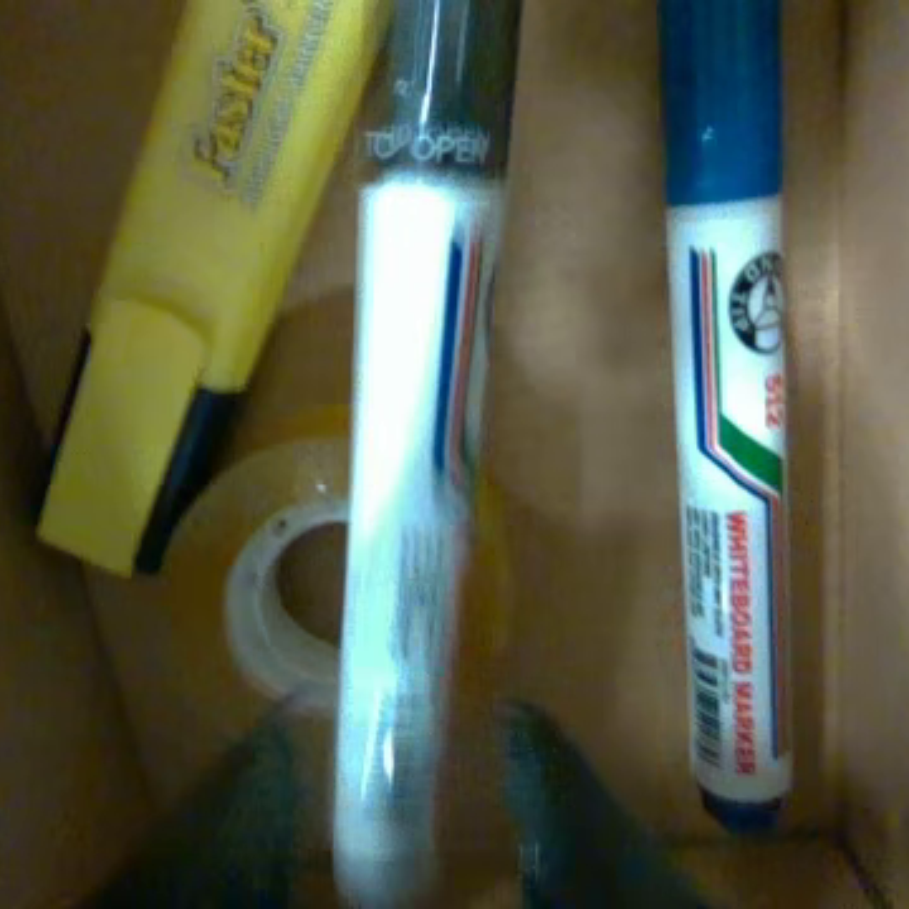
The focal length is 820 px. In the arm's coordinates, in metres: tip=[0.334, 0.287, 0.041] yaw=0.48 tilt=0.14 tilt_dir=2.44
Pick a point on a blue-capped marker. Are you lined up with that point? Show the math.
Blue-capped marker: pixel (748, 478)
Where the gripper would land: (404, 752)
Gap right in the picture ≈ 0.047 m
Gap up in the picture ≈ 0.023 m
Picture right, in the arm's axes = (cos(yaw), sin(yaw)) = (cos(0.48), sin(0.48)) = (0.887, 0.462)
Picture up, in the arm's axes = (-sin(yaw), cos(yaw)) = (-0.462, 0.887)
Move = gap right · picture right + gap up · picture up = 0.047 · (0.887, 0.462) + 0.023 · (-0.462, 0.887) = (0.031, 0.042) m
Goal = tip + move = (0.334, 0.287) + (0.031, 0.042) = (0.365, 0.329) m
Distance to move = √(0.031² + 0.042²) = 0.052 m
Lined up (within 0.02 m)? 0.052 ≥ 0.02, so no
